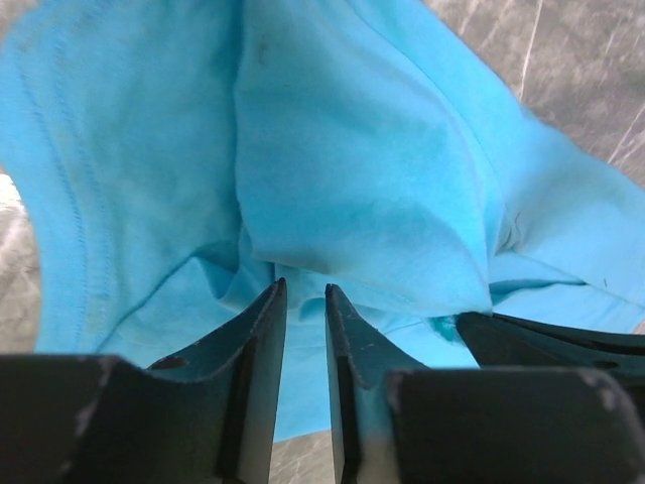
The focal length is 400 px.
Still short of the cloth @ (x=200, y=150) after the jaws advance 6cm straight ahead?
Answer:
No.
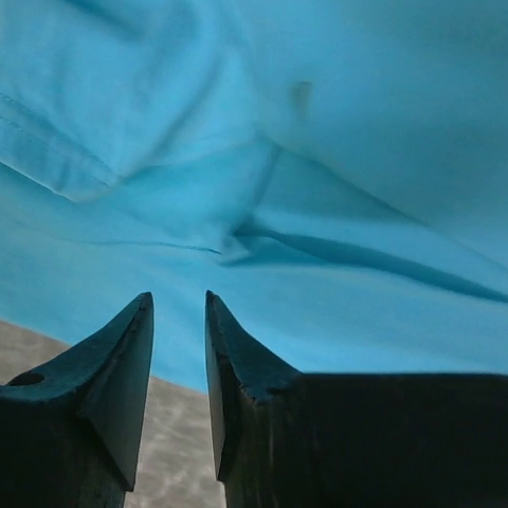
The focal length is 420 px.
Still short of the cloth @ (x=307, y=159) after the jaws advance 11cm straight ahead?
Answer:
No.
